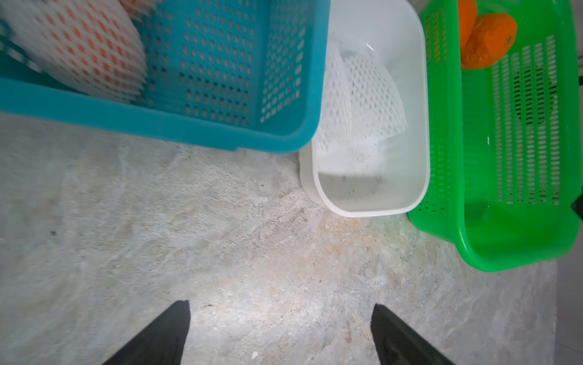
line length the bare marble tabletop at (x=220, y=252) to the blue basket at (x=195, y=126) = 5.8 inches.
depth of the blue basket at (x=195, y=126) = 5.1 inches.
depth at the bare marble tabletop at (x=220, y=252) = 9.1 inches.
